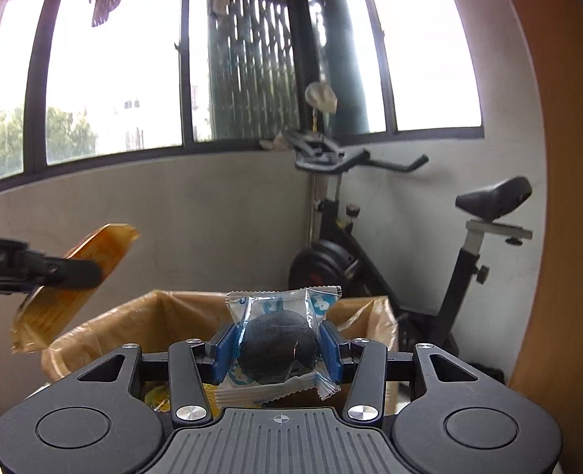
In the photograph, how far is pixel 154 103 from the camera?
1.215 m

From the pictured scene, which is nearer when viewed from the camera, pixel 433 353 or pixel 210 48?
pixel 433 353

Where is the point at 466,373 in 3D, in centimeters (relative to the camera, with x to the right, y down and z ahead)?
(5.2, 3.9, 6.7)

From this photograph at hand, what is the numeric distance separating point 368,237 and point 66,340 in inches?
52.98

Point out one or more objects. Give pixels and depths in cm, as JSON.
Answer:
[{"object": "lined box", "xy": [166, 318], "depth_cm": 34.6}, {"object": "dark cake", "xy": [277, 355], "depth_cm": 11.3}]

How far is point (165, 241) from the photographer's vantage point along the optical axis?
114.0 centimetres

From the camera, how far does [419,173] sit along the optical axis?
3.648 feet

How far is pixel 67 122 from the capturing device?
0.963 metres

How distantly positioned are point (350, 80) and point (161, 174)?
1.169 metres

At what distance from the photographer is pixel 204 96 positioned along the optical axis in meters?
1.409

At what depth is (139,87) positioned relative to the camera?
115.3 cm

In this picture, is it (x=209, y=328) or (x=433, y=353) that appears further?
(x=209, y=328)

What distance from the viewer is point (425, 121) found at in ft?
3.904

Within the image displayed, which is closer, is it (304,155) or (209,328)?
(209,328)

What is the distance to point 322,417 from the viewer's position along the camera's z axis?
5.4 cm

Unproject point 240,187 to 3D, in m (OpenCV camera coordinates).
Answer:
(-0.238, -0.236, 1.341)

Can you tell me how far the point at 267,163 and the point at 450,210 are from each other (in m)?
0.876

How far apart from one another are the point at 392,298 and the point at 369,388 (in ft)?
3.241
